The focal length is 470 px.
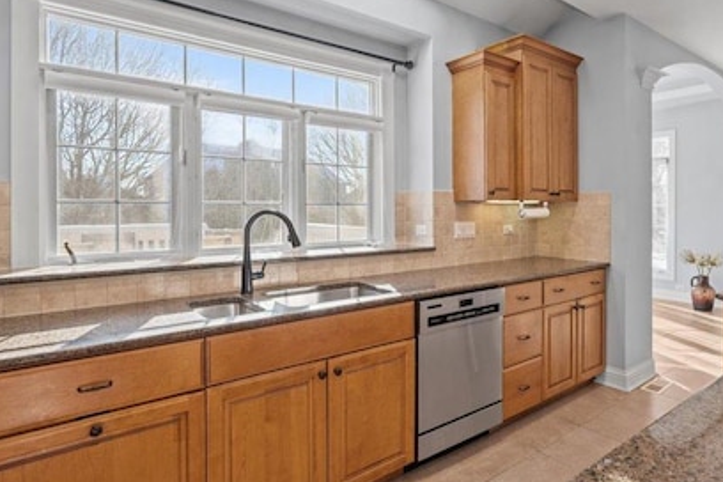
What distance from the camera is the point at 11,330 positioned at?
6.01 ft

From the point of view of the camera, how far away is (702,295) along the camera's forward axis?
4.98 m

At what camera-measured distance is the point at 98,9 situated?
2.32 meters

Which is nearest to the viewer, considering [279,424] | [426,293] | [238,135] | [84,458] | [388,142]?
[84,458]

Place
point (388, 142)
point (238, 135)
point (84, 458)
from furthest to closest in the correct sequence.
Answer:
point (388, 142), point (238, 135), point (84, 458)

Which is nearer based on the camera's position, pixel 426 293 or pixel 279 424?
pixel 279 424

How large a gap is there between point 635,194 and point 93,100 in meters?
3.29

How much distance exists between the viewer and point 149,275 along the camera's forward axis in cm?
225

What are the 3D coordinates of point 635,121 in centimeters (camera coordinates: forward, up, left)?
(303, 86, -197)

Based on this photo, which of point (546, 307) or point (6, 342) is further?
point (546, 307)

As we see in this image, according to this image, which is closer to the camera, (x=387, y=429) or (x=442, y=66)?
(x=387, y=429)

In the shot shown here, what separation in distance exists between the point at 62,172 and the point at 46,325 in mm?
787

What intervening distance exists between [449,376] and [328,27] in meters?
2.20

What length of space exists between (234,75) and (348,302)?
58.7 inches

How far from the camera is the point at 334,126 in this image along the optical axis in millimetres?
3035

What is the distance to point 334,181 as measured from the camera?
307cm

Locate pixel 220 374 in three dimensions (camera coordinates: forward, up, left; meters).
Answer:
(1.79, -0.47, 0.48)

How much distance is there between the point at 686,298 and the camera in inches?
220

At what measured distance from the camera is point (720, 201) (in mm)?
5229

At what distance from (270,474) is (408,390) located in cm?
69

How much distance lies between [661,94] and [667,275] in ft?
8.04

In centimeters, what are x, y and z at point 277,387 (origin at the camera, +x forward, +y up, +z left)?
(190, -56, 30)

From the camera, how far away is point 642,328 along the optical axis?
3.20 metres
